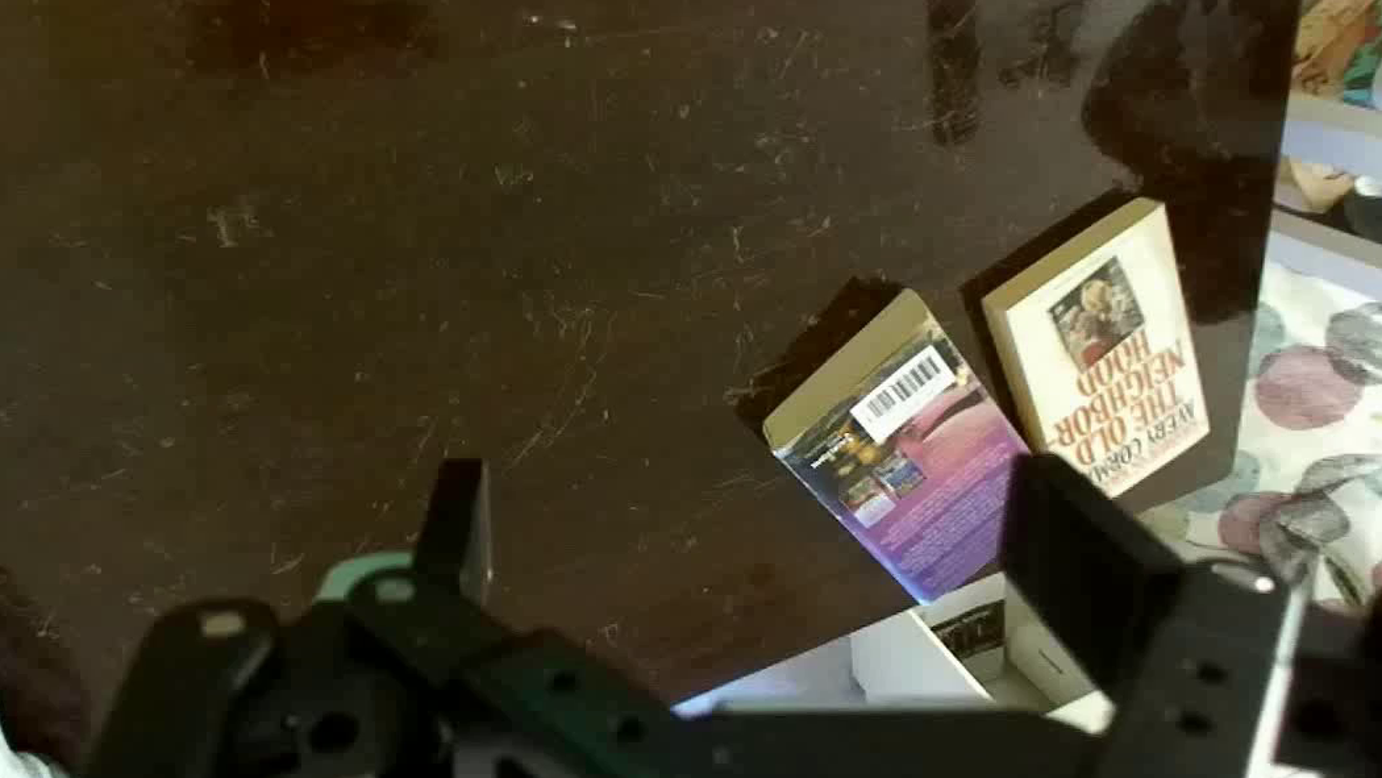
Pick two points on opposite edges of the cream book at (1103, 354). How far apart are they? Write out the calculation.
True size ≈ 11.0 cm
Opposite edges: (1011, 387), (1189, 325)
Apparent size = √((1189 − 1011)² + (387 − 325)²) = 188 px
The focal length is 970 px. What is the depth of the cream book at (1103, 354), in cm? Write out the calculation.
Distance = focal length × true size ÷ apparent size = 970 × 11.0 ÷ 188 = 56.8 cm
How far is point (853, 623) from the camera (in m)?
0.606
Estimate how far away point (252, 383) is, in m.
0.432
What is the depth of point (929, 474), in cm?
50.9
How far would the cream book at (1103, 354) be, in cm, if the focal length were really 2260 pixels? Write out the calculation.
Distance = focal length × true size ÷ apparent size = 2260 × 11.0 ÷ 188 = 132.2 cm
